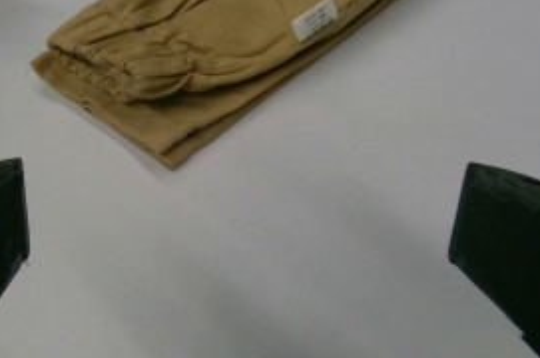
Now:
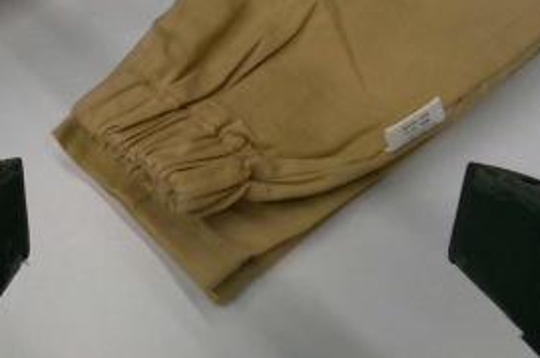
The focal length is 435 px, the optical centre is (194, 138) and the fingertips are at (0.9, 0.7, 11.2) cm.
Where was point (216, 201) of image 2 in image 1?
[165, 86]
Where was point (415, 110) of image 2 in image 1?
[313, 6]
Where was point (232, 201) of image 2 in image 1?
[178, 87]
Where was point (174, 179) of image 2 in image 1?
[130, 65]
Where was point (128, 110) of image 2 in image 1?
[94, 31]
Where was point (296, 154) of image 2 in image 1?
[229, 54]
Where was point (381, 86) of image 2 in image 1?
[296, 8]
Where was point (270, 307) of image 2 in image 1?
[213, 166]
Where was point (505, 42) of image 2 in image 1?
out of view
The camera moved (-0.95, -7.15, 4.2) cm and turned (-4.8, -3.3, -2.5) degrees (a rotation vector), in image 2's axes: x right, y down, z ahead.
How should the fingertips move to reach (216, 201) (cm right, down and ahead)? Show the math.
Match in image 1: (165, 86)
Lens distortion: small
With the camera's turn undone = (165, 86) rotated by (4.8, 3.3, 2.5) degrees = (193, 48)
Shift in y = 48 − 201 = -153 px
Pixels from centre = 48 − 138 = -90 px
Depth = (focal length × move down − pixels from centre × move ahead) ÷ shift = (435 × (-7.15) − (-90) × 4.2) ÷ (-153) = (-3110.25 − (-378)) ÷ (-153) = -2732.25 ÷ (-153) = 17.9 cm
Right of the camera = (x − centre x) × depth ÷ focal length = (216 − 194) × 17.9 ÷ 435 = 0.9 cm
Down from the camera = (y − centre y) × depth ÷ focal length = (201 − 138) × 17.9 ÷ 435 = 2.6 cm
Offset = (right, down, depth) − fingertips = (0.9, 2.6, 17.9) − (0.9, 0.7, 11.2) = (0.0, 1.9, 6.7) cm
Would closing now pinch that exact spot? no
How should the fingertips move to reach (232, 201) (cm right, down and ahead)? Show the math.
Match in image 1: (178, 87)
Lens distortion: small
With the camera's turn undone = (178, 87) rotated by (4.8, 3.3, 2.5) degrees = (206, 50)
Shift in y = 50 − 201 = -151 px
Pixels from centre = 50 − 138 = -88 px
Depth = (focal length × move down − pixels from centre × move ahead) ÷ shift = (435 × (-7.15) − (-88) × 4.2) ÷ (-151) = (-3110.25 − (-369.6)) ÷ (-151) = -2740.65 ÷ (-151) = 18.2 cm
Right of the camera = (x − centre x) × depth ÷ focal length = (232 − 194) × 18.2 ÷ 435 = 1.6 cm
Down from the camera = (y − centre y) × depth ÷ focal length = (201 − 138) × 18.2 ÷ 435 = 2.6 cm
Offset = (right, down, depth) − fingertips = (1.6, 2.6, 18.2) − (0.9, 0.7, 11.2) = (0.7, 1.9, 7.0) cm
Would closing now pinch that exact spot? no
